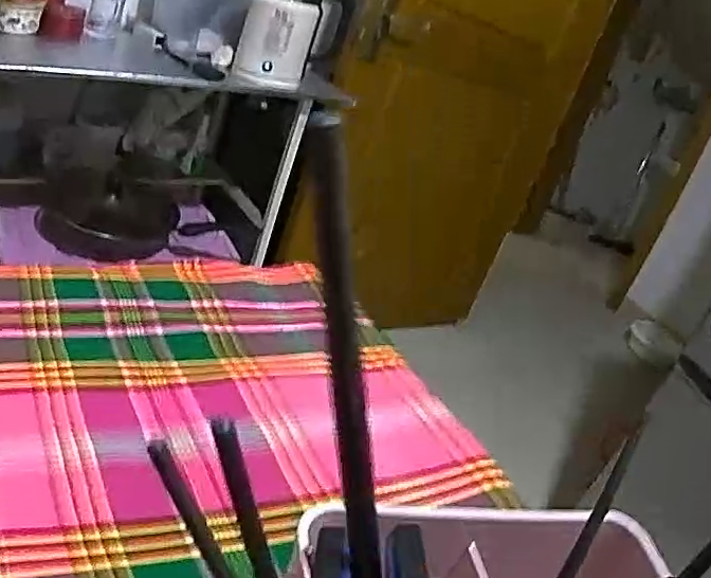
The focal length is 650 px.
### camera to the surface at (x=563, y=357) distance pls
233.6 centimetres

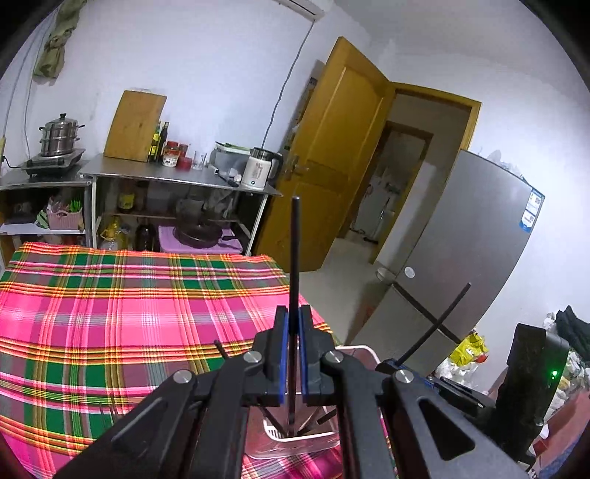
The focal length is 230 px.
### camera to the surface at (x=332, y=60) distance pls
107.5 centimetres

